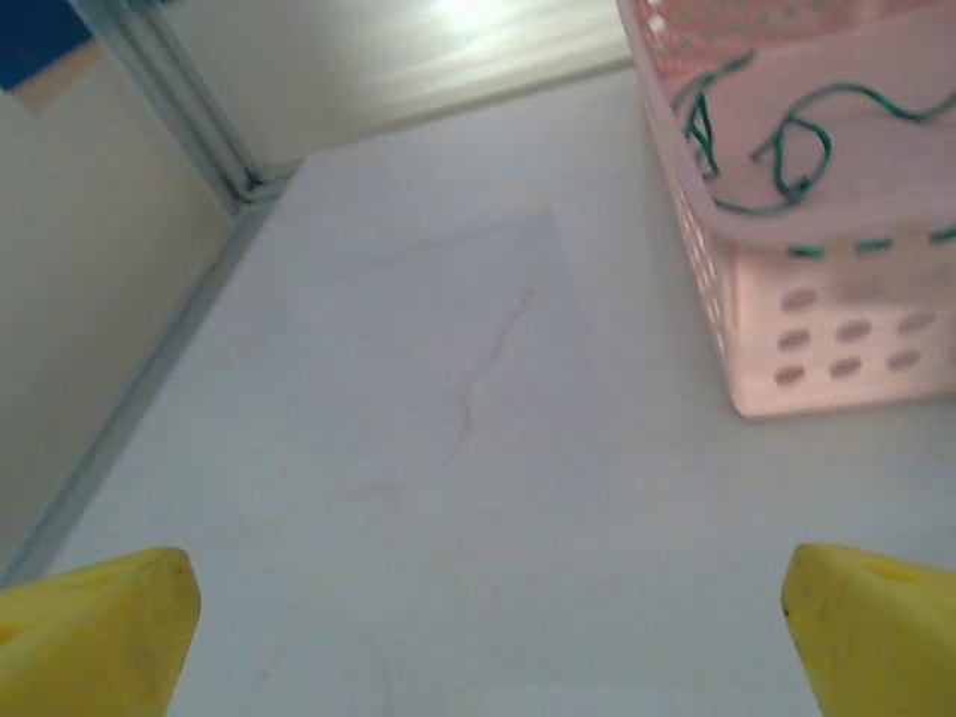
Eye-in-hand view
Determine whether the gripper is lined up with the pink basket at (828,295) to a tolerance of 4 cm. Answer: no
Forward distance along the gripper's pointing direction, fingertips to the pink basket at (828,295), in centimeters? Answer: 6.6 cm
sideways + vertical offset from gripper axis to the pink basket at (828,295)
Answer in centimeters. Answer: right 8.3 cm, up 2.4 cm
